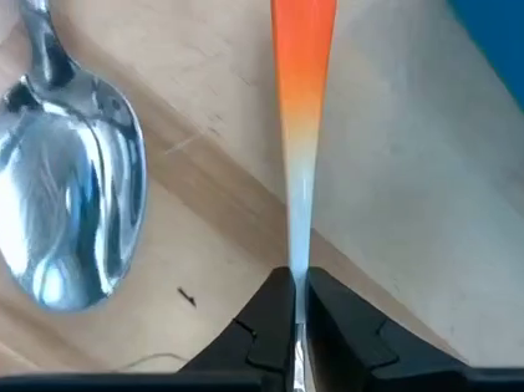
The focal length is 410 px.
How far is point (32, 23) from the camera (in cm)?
10.2
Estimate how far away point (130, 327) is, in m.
0.122
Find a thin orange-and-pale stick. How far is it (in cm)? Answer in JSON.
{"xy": [308, 67], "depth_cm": 9.6}
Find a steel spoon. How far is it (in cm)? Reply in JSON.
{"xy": [64, 153], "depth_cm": 9.7}
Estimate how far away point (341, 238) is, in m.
0.120
